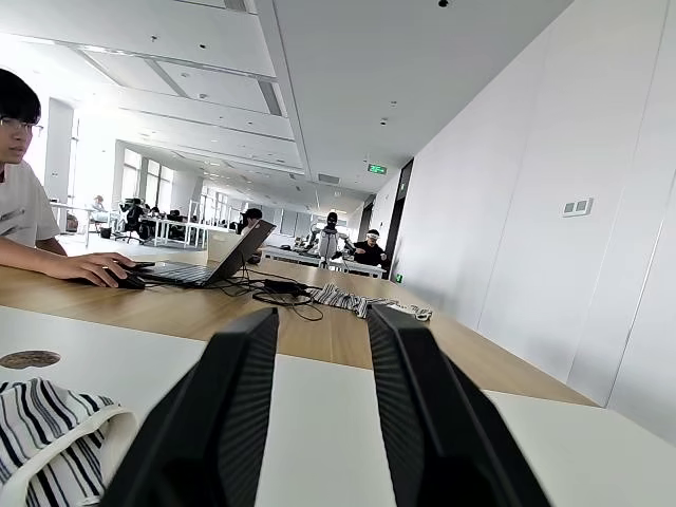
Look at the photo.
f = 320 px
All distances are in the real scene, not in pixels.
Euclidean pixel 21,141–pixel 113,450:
103 centimeters.
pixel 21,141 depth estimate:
82 centimeters.
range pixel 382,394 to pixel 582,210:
145 centimeters.
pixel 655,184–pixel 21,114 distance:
177 centimeters.
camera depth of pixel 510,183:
168 centimeters.
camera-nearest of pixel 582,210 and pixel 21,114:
Pixel 21,114.
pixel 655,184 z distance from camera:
94 centimeters.
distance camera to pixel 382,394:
8 centimeters.
